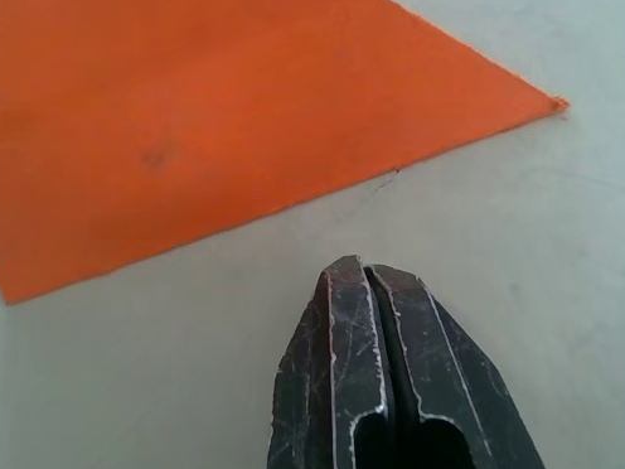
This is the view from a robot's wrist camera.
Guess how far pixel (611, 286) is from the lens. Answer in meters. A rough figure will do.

approximately 0.09 meters

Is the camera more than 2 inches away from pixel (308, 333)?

yes

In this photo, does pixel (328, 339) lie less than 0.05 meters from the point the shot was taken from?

no

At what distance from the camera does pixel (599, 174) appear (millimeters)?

approximately 105 millimeters

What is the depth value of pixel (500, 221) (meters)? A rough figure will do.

approximately 0.11 meters

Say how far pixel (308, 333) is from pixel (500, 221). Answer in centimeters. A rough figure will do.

approximately 6 centimeters

